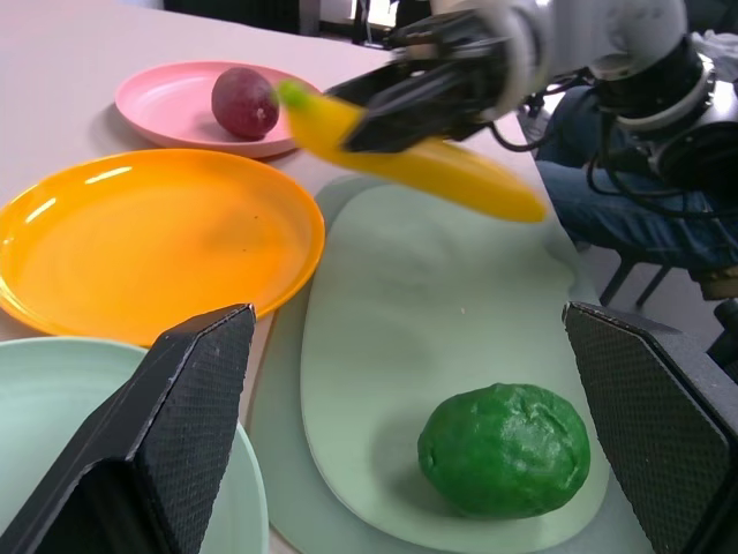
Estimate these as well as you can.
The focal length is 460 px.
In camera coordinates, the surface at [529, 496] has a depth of 17 centimeters.
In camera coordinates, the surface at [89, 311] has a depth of 25 centimeters.
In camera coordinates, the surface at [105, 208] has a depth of 31 centimeters.
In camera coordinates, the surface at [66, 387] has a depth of 20 centimeters.
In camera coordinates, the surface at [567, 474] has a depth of 17 centimeters.
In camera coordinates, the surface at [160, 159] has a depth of 35 centimeters.
